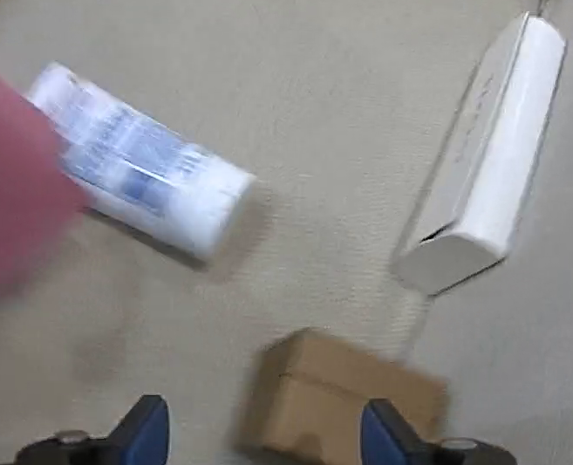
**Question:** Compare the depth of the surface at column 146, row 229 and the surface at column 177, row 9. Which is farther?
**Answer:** I'd go with the surface at column 177, row 9.

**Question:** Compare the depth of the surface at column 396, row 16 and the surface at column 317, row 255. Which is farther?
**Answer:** I'd go with the surface at column 396, row 16.

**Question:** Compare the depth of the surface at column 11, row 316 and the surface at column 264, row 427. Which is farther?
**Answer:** I'd go with the surface at column 11, row 316.

